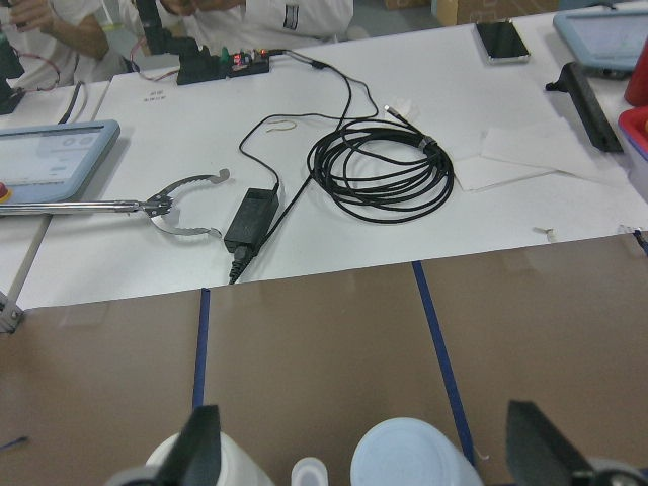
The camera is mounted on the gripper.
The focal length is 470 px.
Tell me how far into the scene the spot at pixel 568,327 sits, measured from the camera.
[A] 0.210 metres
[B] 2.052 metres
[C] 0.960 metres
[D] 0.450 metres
D
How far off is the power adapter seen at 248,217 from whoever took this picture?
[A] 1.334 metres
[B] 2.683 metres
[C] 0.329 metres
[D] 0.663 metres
D
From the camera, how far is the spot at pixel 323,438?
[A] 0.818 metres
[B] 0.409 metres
B
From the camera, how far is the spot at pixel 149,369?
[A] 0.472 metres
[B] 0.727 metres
A
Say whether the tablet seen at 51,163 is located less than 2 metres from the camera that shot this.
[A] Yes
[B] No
A
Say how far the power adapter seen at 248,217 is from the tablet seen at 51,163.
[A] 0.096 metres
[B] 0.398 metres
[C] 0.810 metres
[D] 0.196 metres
B
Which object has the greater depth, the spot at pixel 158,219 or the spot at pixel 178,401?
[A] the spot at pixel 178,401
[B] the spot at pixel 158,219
B
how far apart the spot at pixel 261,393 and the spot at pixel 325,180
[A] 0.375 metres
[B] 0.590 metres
A
